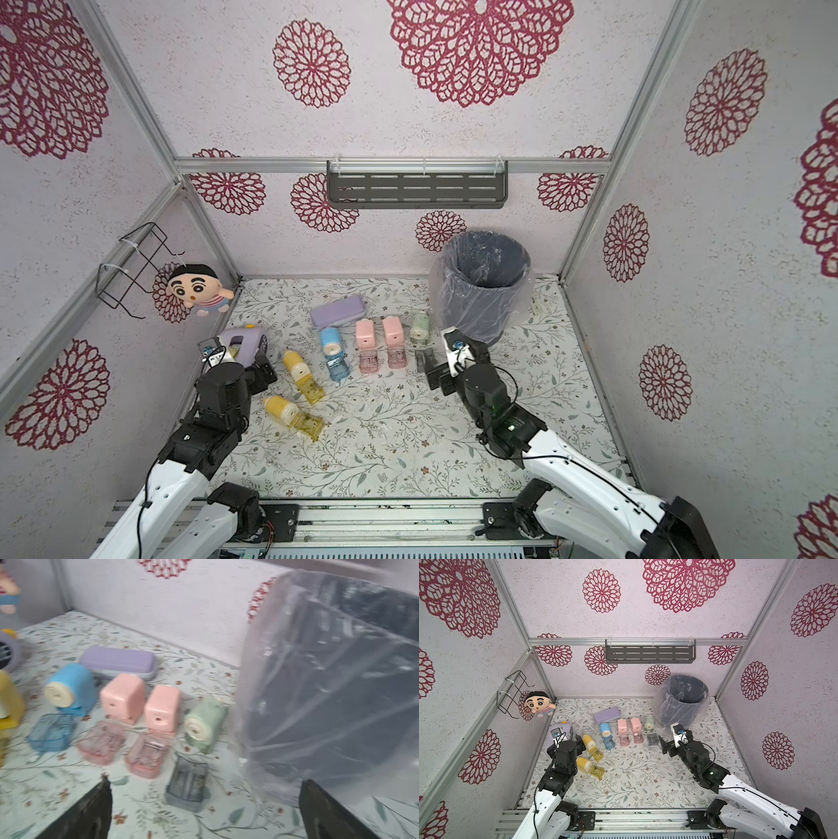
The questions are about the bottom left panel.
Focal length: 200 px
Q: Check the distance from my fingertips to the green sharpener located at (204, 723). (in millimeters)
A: ~224 mm
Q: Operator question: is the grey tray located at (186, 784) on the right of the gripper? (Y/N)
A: N
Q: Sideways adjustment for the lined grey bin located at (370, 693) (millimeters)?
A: Right by 139 mm
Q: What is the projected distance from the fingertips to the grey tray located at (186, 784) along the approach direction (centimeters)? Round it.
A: ~16 cm
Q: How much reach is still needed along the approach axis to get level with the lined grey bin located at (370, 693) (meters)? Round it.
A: ~0.09 m
